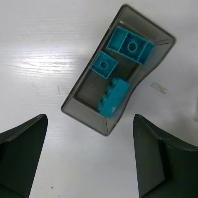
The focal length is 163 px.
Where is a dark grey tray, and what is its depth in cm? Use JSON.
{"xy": [85, 103], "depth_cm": 29.2}
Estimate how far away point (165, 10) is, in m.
0.24
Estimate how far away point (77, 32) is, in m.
0.26
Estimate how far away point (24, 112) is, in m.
0.30
